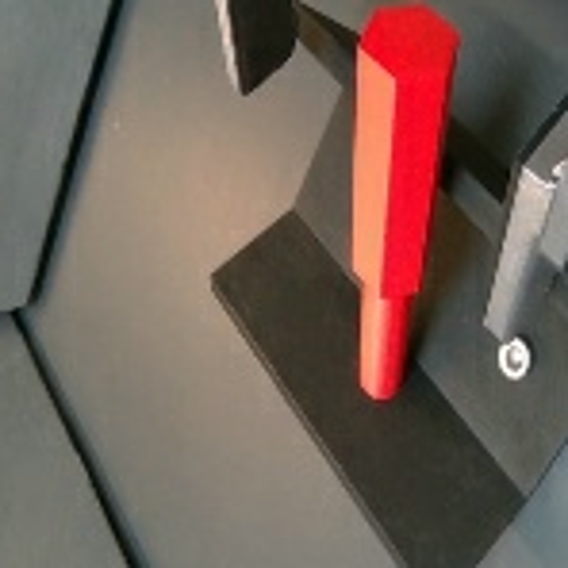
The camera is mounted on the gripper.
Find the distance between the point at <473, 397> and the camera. roughly 19.2 centimeters
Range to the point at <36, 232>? roughly 36.4 centimeters
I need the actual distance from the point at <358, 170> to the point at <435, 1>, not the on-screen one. roughly 8.8 centimeters
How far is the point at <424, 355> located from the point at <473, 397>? roughly 2.0 centimeters
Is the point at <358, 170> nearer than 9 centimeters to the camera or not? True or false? false
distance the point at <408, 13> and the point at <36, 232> roughly 29.0 centimeters
